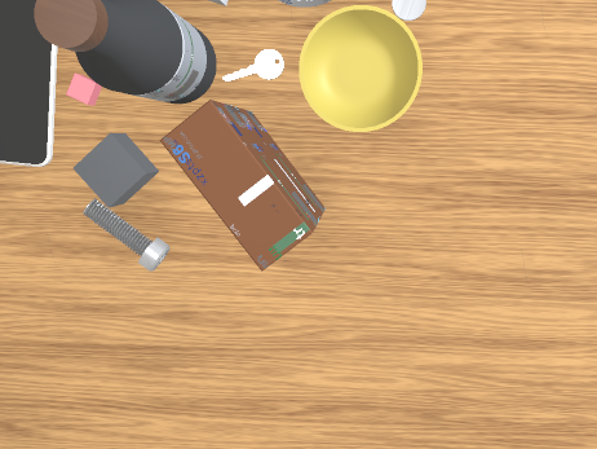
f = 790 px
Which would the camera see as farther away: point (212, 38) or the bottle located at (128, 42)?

Point (212, 38)

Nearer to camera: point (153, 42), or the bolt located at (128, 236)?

Point (153, 42)

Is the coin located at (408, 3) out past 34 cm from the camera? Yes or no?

Yes

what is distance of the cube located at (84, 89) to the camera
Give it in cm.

60.1 cm

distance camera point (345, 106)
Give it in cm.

59.8 cm

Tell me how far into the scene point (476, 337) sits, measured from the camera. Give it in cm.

61.4 cm

